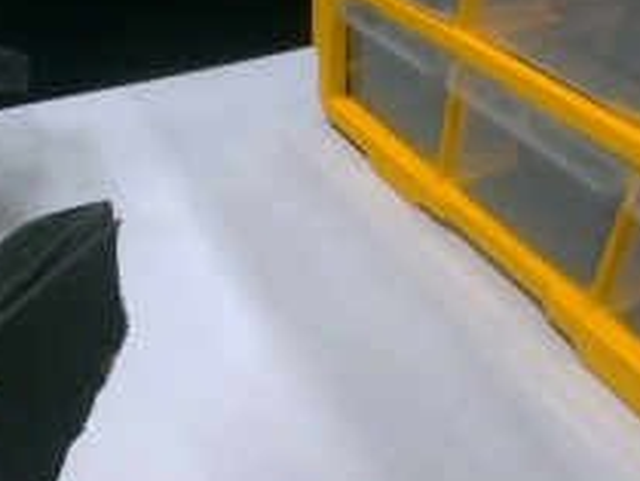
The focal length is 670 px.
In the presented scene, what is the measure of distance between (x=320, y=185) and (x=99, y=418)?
0.672 ft

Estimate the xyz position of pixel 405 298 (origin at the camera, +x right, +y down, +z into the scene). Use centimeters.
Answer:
(4.7, 3.1, 36.3)

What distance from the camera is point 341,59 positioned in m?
0.467

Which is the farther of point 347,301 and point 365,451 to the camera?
point 347,301

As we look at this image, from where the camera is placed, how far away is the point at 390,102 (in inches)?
17.06

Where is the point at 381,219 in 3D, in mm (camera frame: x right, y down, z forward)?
(38, -14, 416)

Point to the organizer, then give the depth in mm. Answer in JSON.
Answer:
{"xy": [604, 65], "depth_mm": 273}

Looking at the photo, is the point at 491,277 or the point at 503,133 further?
the point at 491,277

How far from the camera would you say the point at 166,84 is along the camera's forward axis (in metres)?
0.548

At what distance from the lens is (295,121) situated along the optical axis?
506 millimetres

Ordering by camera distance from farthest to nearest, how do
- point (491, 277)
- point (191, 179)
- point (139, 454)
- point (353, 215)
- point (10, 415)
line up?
point (191, 179) > point (353, 215) > point (491, 277) > point (139, 454) > point (10, 415)

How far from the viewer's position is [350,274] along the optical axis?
0.377m

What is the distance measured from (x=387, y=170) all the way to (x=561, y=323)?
156 mm

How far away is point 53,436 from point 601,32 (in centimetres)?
26.5

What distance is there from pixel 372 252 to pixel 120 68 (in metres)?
0.331

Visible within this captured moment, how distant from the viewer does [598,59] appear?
0.903ft

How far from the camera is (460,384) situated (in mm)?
320

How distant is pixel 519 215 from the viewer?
0.355m
